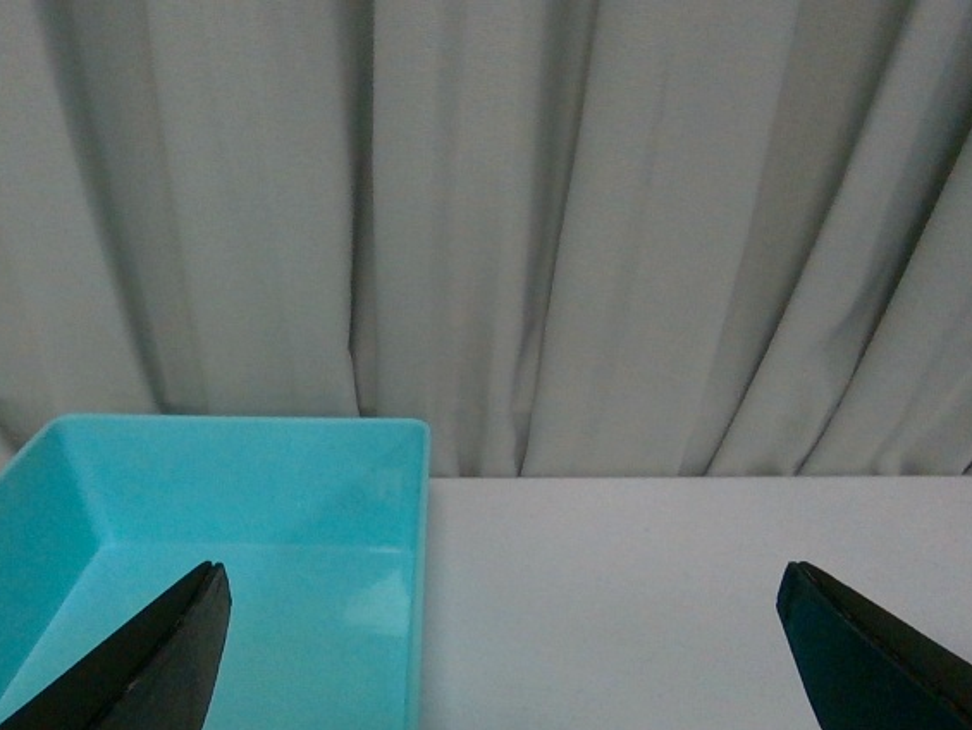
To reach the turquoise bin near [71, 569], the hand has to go left.
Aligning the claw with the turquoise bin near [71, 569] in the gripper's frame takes 24.3 cm to the left and 23.5 cm down.
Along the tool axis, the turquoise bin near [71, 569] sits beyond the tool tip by 26.1 cm.
